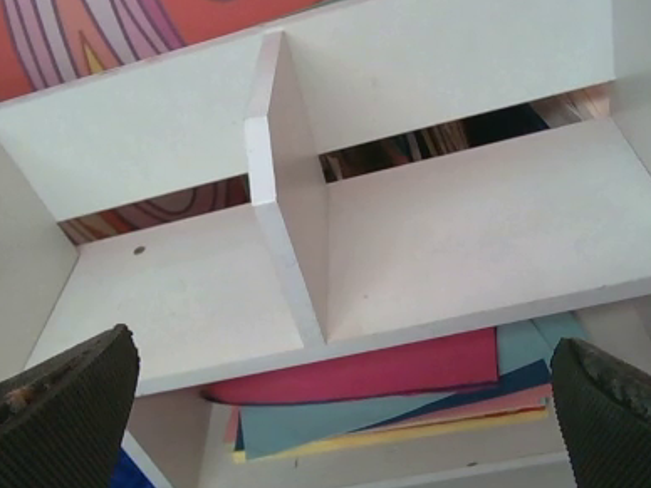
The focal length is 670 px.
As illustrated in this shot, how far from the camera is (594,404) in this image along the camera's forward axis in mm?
122

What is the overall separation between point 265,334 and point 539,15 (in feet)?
0.745

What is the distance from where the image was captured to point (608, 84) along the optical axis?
396 millimetres

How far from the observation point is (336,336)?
0.332 metres

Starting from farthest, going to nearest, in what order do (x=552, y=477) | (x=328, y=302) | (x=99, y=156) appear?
(x=552, y=477)
(x=99, y=156)
(x=328, y=302)

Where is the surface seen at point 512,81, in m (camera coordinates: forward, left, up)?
(0.386, -0.109, 0.094)

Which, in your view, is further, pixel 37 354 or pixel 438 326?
pixel 37 354

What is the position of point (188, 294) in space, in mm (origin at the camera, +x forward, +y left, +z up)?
(396, 81, -30)

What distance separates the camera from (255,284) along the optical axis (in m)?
0.386

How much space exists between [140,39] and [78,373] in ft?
2.070

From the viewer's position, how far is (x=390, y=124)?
406 mm

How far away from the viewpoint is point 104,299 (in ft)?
1.375

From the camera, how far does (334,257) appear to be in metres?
0.380

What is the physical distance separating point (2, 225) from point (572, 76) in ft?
1.139

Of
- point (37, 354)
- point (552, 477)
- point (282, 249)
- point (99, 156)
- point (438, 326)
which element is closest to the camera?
point (282, 249)

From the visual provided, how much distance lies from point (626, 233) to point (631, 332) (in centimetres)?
13.3

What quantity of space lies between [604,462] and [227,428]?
0.378 meters

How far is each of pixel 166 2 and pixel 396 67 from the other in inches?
14.75

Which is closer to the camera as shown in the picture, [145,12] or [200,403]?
[200,403]

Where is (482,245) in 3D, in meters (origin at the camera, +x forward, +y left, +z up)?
(0.351, -0.084, -0.001)

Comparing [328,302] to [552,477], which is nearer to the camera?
[328,302]

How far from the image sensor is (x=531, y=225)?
35.2 cm

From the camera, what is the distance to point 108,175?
0.430m
